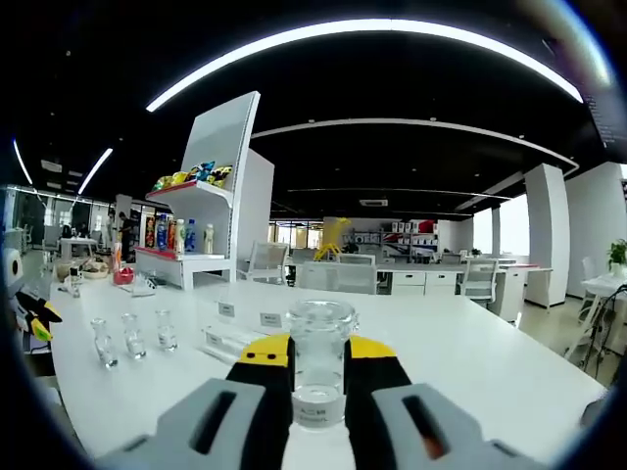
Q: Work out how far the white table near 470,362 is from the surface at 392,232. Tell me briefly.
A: 5.0 m
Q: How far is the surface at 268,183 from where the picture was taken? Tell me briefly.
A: Somewhere near 3.8 m.
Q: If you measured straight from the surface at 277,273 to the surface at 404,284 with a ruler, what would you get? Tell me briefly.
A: Roughly 1.5 m in a straight line.
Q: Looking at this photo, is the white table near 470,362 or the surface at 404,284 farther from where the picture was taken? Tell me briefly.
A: It would be the surface at 404,284.
